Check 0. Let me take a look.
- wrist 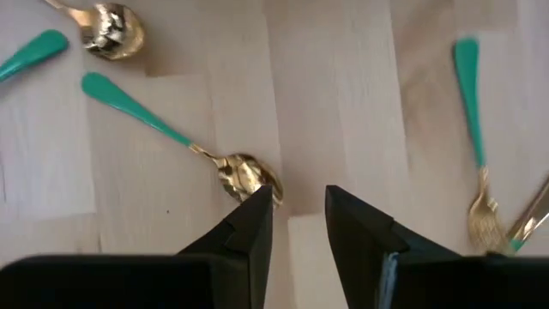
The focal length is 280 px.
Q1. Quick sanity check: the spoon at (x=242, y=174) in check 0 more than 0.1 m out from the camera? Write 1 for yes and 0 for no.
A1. 1

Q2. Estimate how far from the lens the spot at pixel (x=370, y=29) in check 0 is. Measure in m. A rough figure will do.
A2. 0.21 m

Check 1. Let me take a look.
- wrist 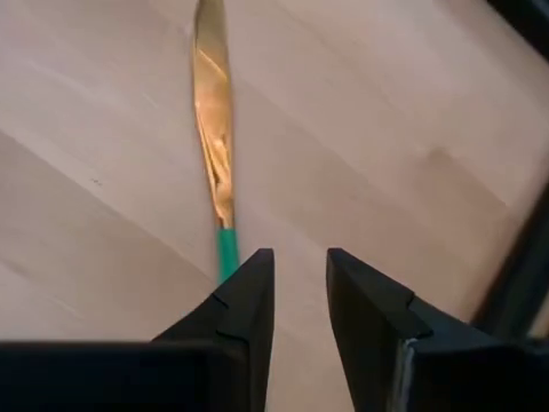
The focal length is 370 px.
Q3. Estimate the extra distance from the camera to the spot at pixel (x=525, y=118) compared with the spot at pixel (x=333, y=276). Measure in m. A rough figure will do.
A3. 0.15 m

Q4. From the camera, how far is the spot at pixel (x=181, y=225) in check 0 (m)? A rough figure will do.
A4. 0.21 m

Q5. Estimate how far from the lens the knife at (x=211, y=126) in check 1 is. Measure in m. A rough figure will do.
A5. 0.20 m

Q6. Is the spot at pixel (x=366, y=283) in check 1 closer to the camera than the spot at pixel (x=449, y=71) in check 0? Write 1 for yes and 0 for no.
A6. 1

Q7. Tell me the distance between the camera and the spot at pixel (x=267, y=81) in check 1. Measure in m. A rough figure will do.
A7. 0.21 m

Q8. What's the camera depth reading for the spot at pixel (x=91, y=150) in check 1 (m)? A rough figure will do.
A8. 0.18 m

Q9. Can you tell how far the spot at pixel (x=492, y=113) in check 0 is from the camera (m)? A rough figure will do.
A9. 0.21 m

